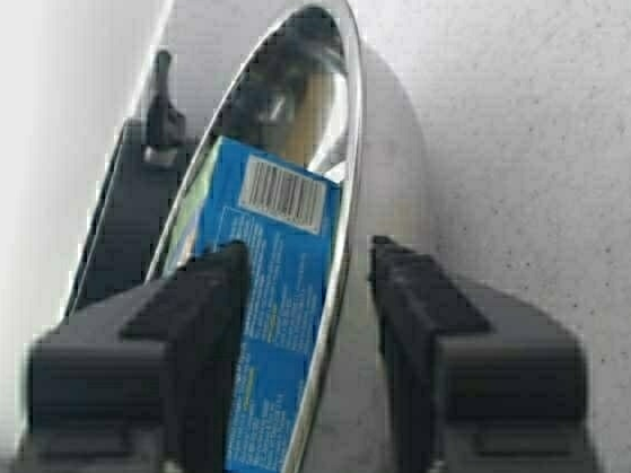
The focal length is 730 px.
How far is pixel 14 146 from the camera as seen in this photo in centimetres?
66.5

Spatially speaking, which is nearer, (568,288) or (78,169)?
(568,288)

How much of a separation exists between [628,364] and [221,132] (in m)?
0.25

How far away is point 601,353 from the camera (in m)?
0.17

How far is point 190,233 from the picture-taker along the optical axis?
1.006 ft

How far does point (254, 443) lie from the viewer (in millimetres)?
276

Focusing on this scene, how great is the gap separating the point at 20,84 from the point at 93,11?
11.2cm

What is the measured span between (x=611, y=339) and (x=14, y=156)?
62.6cm

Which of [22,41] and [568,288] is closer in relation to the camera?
[568,288]

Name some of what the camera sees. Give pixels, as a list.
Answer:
- bowl wall (390, 111)

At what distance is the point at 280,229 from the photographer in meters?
0.31

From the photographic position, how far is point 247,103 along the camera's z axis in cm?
35.5

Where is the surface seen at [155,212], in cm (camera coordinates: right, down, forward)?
(-10.7, -1.6, 49.0)

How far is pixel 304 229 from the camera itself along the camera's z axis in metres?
0.32

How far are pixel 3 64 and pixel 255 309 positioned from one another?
0.40 metres

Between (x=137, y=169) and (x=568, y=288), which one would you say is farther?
(x=137, y=169)

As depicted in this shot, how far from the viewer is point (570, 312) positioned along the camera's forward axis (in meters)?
0.18

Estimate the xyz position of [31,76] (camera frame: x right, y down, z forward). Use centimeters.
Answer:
(-22.8, -12.9, 58.7)
